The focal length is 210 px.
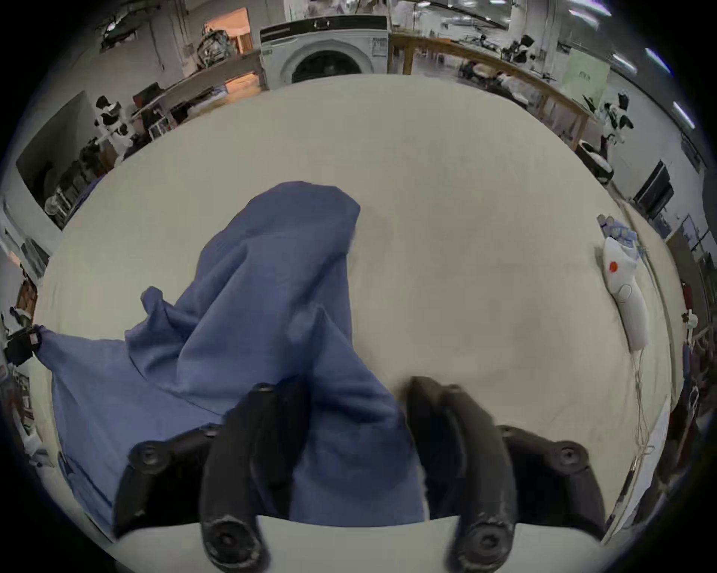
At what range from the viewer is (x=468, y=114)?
27.4 centimetres

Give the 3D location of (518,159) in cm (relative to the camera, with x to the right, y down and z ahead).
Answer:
(22.8, -18.2, 20.9)

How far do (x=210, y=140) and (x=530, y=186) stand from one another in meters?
0.499

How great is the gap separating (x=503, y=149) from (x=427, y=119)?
12.2 centimetres

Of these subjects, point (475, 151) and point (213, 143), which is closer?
point (475, 151)

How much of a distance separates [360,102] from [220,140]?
0.248m

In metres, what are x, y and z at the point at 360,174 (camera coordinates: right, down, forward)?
(0.002, -0.105, 0.180)

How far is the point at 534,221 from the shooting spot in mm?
156

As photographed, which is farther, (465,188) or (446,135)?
(446,135)

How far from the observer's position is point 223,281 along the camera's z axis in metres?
0.180

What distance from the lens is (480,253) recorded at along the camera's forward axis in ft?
0.467

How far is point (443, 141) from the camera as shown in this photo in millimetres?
212

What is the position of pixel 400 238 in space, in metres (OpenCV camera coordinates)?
(0.030, -0.034, 0.149)

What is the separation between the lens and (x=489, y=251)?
14.3 centimetres

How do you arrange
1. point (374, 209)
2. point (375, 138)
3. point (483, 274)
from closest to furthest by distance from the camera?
point (483, 274)
point (374, 209)
point (375, 138)

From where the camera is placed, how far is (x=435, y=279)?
13.7 centimetres

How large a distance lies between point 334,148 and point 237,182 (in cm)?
11.2

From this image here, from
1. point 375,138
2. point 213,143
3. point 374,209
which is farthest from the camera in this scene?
point 213,143

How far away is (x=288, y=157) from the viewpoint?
0.656ft

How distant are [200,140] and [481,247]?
1.613 feet

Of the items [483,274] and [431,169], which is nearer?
[483,274]

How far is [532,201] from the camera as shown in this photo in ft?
0.556

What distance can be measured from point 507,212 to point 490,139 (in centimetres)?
17.5
